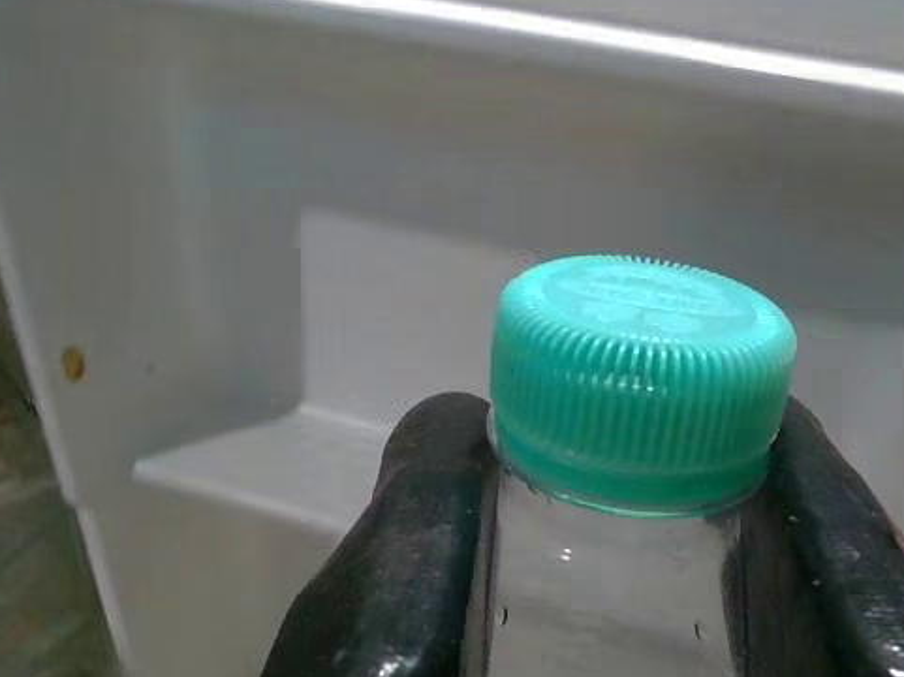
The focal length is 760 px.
the ribbed teal cap depth from viewpoint:
6.7cm
width across the ribbed teal cap:
3.0cm
